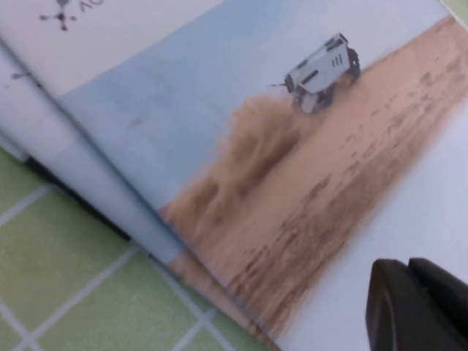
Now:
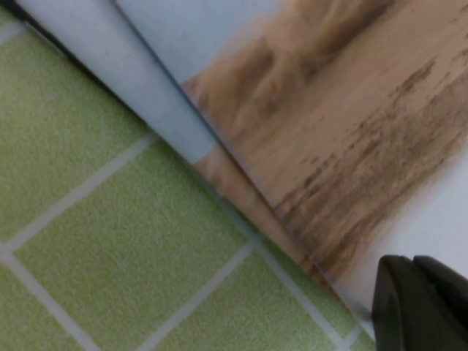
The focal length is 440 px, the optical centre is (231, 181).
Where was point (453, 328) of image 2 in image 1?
on the gripper
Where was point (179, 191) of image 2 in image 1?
[148, 286]
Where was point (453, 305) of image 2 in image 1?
on the gripper
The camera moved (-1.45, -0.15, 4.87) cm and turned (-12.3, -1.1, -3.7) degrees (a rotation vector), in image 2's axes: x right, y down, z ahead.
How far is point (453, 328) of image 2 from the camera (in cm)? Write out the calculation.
In image 1: it moves with the camera, so can't triangulate
Depth by eye ≈ 7.8 cm
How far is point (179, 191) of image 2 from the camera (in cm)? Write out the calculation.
In image 1: (148, 286)
Lens distortion: small
Without the rotation = (148, 286) rotated by (12.3, 1.1, 3.7) degrees = (155, 184)
Shift in x = 155 - 179 = -24 px
Pixels from centre = 155 - 231 = -76 px
Depth = (focal length · move right - pixels from centre · move ahead) / shift = (440 · (-1.45) - (-76) · 4.87) / (-24) = (-638 - (-370.12)) / (-24) = -267.88 / (-24) = 11.2 cm
